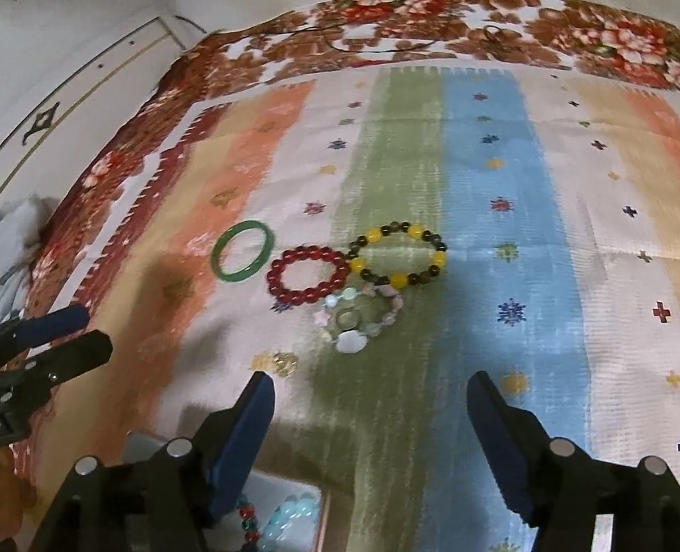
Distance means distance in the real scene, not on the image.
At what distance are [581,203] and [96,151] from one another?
1.035 m

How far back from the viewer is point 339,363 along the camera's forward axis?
25.6 cm

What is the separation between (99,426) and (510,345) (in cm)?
38.5

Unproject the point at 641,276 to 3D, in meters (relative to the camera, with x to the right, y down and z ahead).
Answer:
(0.261, -0.004, 0.220)

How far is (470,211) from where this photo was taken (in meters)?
0.311

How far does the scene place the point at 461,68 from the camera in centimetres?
49.2

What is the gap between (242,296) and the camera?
31.8 centimetres

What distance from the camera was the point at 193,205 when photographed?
43.5 centimetres

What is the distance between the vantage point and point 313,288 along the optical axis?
0.987 feet

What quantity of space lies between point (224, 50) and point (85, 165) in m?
0.487

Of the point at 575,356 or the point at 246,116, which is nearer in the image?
the point at 575,356

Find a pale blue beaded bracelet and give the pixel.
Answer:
(287, 520)

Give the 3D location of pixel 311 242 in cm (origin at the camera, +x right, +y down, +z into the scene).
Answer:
(-2.8, -3.3, 33.7)

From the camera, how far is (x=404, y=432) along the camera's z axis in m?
0.214

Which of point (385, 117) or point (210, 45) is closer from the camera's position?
point (385, 117)

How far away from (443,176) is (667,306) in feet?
0.853

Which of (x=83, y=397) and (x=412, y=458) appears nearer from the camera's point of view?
(x=412, y=458)

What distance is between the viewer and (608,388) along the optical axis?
0.599ft
